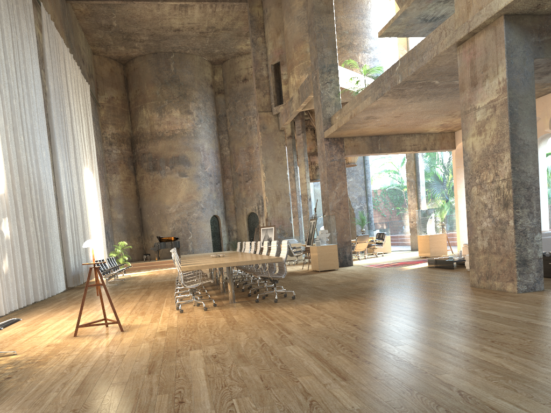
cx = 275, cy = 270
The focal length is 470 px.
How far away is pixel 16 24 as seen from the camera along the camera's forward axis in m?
11.4

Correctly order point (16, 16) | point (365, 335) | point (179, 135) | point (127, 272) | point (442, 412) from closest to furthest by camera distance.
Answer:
point (442, 412) < point (365, 335) < point (16, 16) < point (127, 272) < point (179, 135)

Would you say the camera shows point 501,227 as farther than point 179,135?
No

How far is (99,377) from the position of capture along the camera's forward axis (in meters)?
4.18

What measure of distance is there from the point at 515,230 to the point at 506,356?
3509mm

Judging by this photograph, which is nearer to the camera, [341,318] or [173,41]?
[341,318]

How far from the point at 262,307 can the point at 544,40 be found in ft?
18.3

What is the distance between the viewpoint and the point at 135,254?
27.0 m

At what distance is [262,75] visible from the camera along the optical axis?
20498mm

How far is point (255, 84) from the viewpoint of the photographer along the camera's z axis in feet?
67.1

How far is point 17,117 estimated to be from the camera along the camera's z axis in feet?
35.8

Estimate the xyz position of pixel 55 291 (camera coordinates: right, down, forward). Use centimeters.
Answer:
(-583, 55, 1254)

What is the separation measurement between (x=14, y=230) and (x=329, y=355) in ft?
27.3

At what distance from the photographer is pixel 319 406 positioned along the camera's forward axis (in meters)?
3.03

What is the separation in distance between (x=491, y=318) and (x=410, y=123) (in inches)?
357

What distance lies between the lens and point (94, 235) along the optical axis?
19171 mm

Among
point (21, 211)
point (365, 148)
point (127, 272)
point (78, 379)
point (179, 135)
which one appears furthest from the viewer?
point (179, 135)

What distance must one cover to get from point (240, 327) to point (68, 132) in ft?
43.6

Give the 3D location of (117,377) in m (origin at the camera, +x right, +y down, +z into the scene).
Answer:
(-1.39, 0.94, 4.15)

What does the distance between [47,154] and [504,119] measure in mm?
11596

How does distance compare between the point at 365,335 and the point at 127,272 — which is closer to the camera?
the point at 365,335

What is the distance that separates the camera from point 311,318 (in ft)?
20.4

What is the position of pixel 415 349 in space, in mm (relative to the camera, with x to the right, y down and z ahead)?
(1246, 704, 4221)
